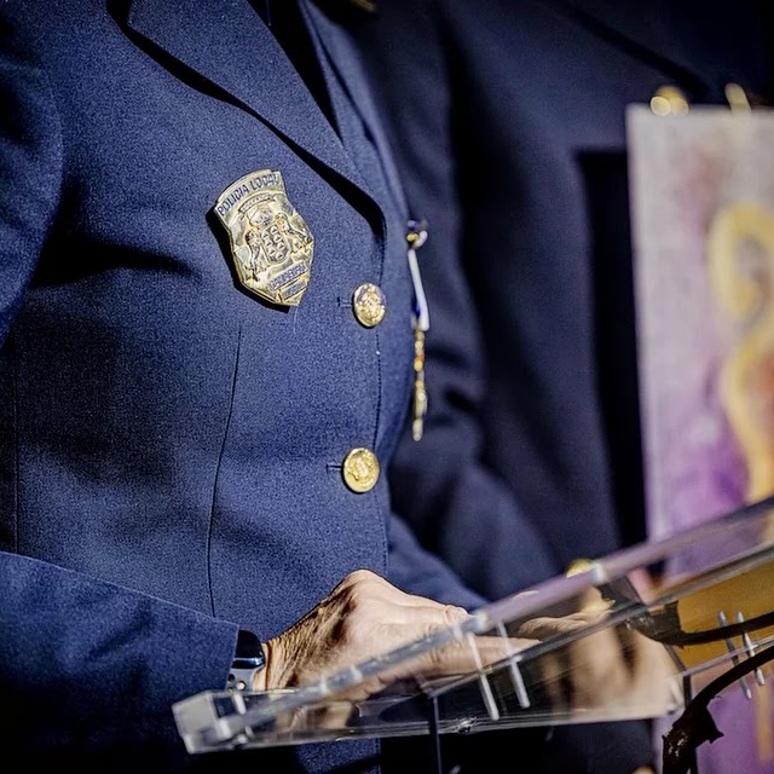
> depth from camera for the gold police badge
approx. 104.3 cm
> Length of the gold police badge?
approx. 7.3 cm
